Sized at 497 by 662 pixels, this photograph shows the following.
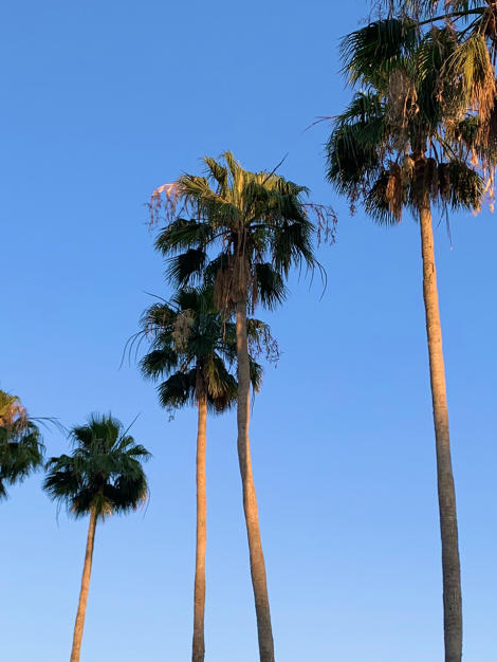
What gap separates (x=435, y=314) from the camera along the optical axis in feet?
68.6

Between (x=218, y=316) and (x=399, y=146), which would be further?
(x=218, y=316)

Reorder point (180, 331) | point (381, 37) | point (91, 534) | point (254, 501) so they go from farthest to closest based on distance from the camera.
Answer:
1. point (91, 534)
2. point (180, 331)
3. point (254, 501)
4. point (381, 37)

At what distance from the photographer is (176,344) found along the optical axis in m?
27.7

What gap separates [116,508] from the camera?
3378 cm

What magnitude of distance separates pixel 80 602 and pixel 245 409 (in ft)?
42.2

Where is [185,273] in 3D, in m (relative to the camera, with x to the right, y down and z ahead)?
(-1.80, -1.60, 26.93)

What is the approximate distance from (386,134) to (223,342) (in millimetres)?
9201

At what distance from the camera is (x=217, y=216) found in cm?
2462

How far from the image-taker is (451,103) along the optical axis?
18.6 meters

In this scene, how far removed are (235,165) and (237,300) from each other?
3.55 m

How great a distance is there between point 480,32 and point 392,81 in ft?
6.23

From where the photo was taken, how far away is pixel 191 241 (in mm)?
25795

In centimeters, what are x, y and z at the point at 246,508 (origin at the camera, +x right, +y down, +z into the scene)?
(-4, 437, 2243)

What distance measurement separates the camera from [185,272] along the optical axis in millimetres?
26916

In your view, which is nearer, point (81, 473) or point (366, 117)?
point (366, 117)

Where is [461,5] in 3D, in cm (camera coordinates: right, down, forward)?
(394, -593, 1787)

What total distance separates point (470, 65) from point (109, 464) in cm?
2065

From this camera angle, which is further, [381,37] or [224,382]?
[224,382]

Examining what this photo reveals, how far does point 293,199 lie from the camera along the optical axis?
25.0 meters

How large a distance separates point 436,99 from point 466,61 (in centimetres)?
184

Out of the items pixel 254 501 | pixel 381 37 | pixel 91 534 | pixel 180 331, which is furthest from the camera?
pixel 91 534

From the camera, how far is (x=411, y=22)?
17.8 meters
